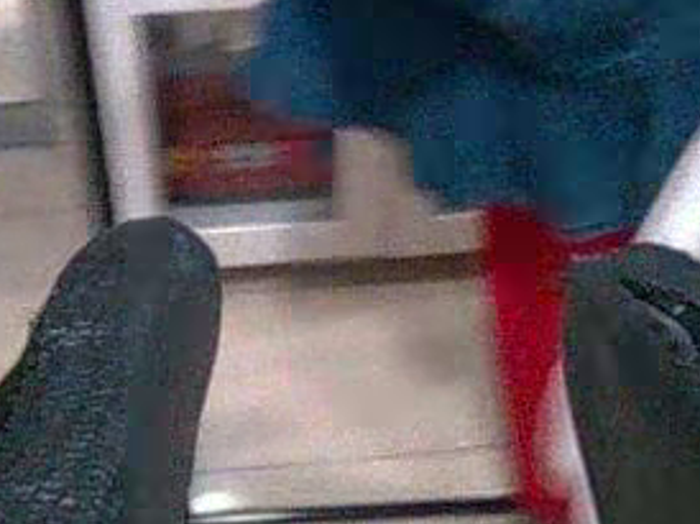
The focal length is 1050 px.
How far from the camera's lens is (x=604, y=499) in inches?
3.67

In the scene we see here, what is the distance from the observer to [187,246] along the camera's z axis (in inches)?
3.91

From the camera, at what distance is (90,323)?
7.7cm

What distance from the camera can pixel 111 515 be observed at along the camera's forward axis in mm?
63

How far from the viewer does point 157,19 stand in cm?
122.9

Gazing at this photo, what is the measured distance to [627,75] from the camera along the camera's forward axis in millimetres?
650

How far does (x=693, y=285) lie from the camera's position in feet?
0.283
